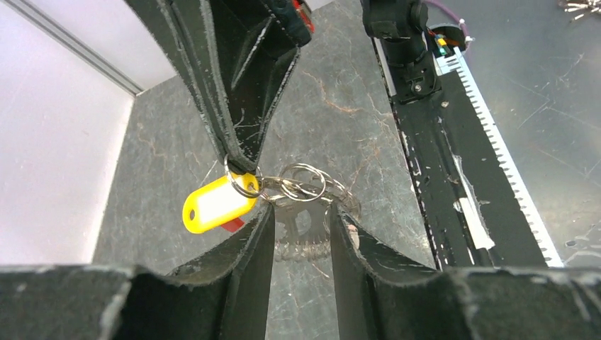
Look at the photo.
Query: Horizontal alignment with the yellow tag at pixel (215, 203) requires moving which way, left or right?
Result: Left.
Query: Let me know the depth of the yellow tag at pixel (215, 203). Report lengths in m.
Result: 0.15 m.
